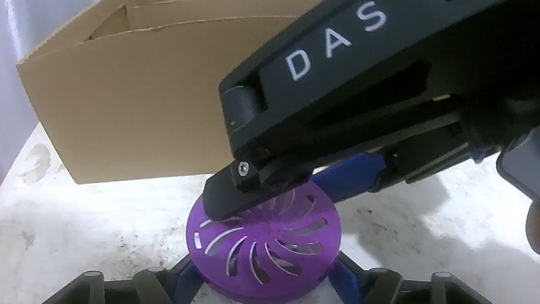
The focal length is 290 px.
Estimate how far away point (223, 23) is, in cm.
11.0
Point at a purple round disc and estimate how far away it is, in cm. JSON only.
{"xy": [270, 253], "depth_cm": 10.8}
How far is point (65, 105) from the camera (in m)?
0.12
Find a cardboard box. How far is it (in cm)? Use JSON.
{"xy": [121, 88], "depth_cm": 12.5}
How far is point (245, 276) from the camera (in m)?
0.10
